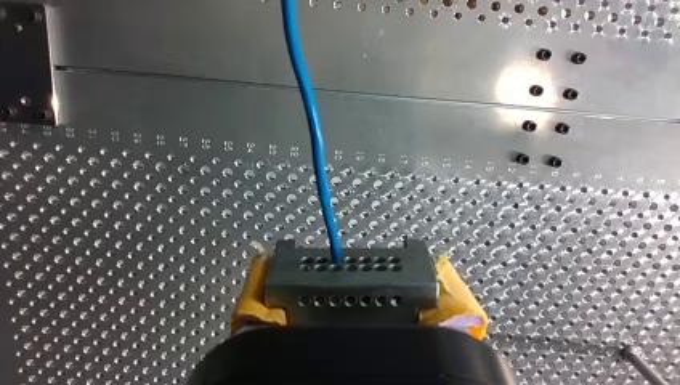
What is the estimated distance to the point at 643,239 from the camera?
1.530ft

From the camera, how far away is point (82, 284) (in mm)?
478

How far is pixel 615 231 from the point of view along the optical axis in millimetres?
464

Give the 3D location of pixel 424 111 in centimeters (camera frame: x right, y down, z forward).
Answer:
(7.3, -8.4, 42.8)

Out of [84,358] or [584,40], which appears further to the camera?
[84,358]

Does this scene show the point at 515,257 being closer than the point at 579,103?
No

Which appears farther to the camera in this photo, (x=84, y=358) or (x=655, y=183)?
(x=84, y=358)

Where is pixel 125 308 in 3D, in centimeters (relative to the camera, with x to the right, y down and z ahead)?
(-21.7, 10.3, 48.6)

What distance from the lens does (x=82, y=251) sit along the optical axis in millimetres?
467

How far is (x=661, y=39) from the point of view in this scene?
1.343ft

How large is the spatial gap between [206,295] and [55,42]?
0.262 metres

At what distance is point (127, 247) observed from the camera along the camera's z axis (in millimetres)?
466

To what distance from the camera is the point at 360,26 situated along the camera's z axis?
0.406 m

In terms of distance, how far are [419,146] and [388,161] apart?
0.099ft

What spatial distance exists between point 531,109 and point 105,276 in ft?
1.415

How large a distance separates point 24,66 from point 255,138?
202 mm

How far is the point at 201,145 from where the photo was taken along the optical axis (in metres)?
0.437

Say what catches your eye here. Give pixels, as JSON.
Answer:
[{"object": "cable", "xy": [313, 137]}]
